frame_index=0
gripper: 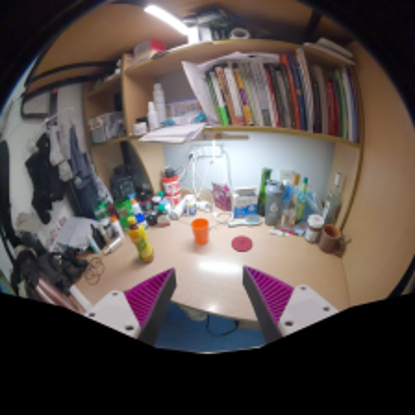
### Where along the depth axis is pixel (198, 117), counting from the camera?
0.569 metres

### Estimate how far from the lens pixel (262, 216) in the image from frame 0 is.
0.839 metres

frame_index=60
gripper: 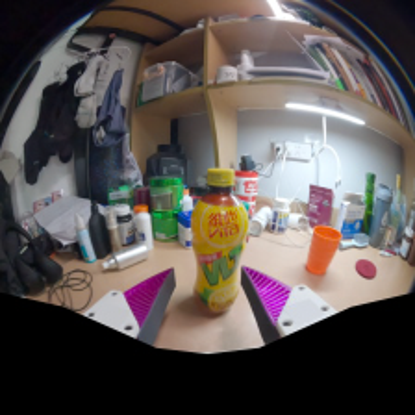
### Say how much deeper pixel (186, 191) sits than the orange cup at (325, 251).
0.249 metres

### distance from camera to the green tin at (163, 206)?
0.414 metres

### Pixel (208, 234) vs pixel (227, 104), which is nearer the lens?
pixel (208, 234)

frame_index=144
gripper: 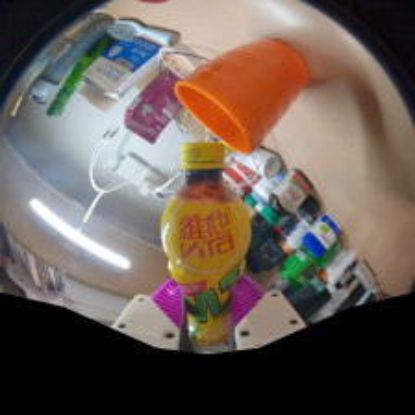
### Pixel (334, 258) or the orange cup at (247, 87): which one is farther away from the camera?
pixel (334, 258)

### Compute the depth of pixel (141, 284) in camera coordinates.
0.375 metres

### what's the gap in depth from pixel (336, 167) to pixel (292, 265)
0.179 metres

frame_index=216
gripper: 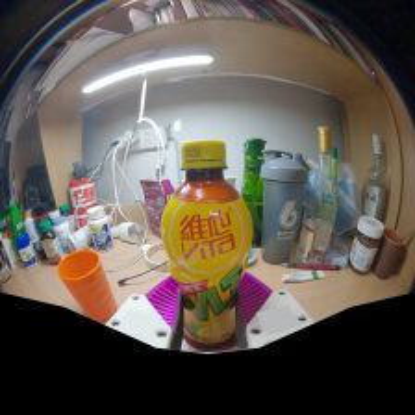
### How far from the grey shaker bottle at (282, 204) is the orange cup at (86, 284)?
0.319 metres

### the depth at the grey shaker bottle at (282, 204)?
0.260 metres

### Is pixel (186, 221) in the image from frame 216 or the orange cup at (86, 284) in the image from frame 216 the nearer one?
pixel (186, 221) in the image from frame 216

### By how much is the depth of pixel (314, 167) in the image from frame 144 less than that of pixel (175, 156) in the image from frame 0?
0.770 metres

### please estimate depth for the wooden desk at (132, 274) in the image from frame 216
0.276 metres

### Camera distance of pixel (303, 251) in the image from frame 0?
0.608 metres

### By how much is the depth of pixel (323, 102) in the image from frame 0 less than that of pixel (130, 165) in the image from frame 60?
0.233 metres

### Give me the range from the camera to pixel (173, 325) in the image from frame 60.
0.188 metres

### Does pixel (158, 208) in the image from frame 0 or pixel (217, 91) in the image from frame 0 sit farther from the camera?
pixel (158, 208) in the image from frame 0

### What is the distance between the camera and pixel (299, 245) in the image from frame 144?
0.376 metres

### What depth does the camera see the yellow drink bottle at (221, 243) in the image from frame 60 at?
0.167 metres

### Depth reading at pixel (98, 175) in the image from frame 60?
0.494 metres

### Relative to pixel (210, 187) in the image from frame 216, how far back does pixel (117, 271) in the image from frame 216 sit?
0.201 metres

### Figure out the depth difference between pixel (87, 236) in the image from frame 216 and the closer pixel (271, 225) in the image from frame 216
0.059 metres

